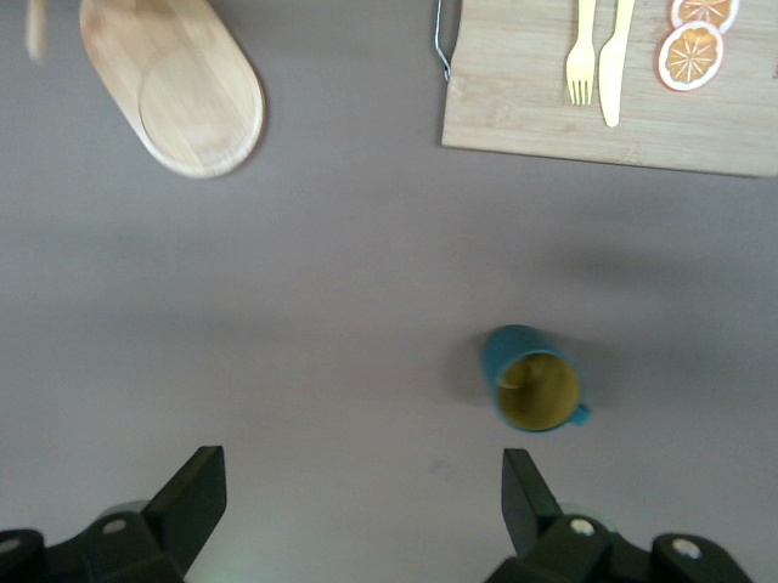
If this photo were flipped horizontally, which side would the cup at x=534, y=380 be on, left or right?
left
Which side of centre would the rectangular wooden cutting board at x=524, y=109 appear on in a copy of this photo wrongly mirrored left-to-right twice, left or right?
right
